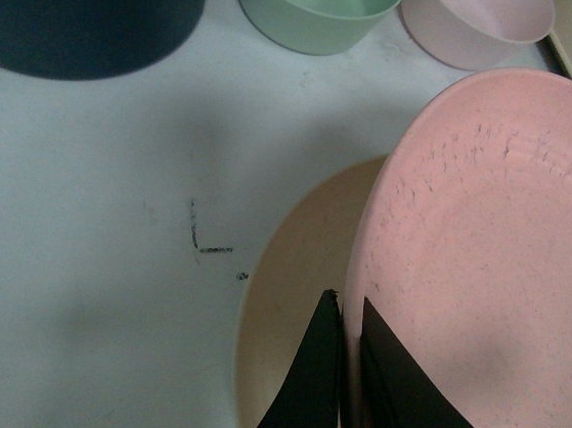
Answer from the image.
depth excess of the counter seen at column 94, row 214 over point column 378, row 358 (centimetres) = 12.7
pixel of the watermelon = can't see any watermelon
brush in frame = no
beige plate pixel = column 287, row 296
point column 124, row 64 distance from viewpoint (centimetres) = 22.9
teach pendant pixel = not found
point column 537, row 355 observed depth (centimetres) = 14.3
